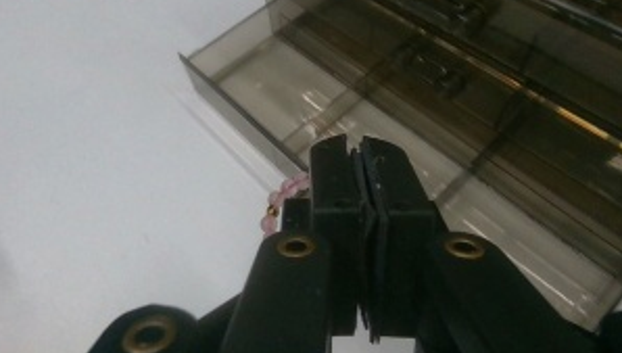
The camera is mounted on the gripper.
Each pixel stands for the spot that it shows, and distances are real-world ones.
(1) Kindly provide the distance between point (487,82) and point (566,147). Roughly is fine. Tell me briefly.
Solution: Roughly 38mm.
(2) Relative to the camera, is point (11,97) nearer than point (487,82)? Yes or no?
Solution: No.
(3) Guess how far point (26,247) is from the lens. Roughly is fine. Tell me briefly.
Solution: Its depth is about 222mm.
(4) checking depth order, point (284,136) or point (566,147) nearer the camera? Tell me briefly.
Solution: It looks like point (566,147) is nearer.
